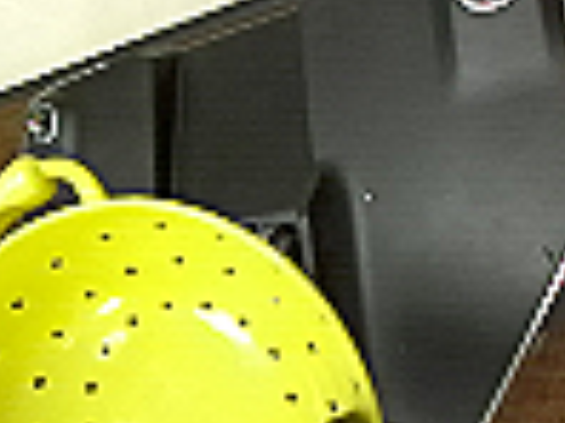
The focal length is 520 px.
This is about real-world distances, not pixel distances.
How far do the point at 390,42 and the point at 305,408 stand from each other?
390 mm

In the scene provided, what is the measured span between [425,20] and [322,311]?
0.390 m

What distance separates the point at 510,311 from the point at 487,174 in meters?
0.108

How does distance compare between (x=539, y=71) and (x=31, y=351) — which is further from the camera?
(x=539, y=71)

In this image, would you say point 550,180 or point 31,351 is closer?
point 31,351

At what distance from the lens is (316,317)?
134 millimetres

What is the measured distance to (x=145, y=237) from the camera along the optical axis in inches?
5.59

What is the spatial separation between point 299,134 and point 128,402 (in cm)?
40.3

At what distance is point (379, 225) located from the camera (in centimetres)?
44.2

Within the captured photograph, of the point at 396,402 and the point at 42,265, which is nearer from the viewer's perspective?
the point at 42,265

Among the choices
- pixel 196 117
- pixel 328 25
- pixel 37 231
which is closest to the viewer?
pixel 37 231

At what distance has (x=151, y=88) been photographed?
0.601 m

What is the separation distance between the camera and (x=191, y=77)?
0.630 meters

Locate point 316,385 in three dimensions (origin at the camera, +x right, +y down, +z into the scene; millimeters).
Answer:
(9, 48, 141)

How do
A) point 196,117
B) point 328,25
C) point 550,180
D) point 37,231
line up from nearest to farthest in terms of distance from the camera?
point 37,231 → point 550,180 → point 328,25 → point 196,117

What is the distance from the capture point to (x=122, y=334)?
153 mm

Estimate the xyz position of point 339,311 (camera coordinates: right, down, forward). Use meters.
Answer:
(0.047, 0.083, 0.427)

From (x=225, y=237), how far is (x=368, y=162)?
1.109 feet

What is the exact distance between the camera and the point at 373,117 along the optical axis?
0.460 metres

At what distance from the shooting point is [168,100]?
2.028 feet

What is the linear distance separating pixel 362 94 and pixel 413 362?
237 millimetres

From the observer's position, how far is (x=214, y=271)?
0.146 m

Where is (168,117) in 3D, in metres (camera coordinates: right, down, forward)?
(-0.135, -0.112, 0.614)
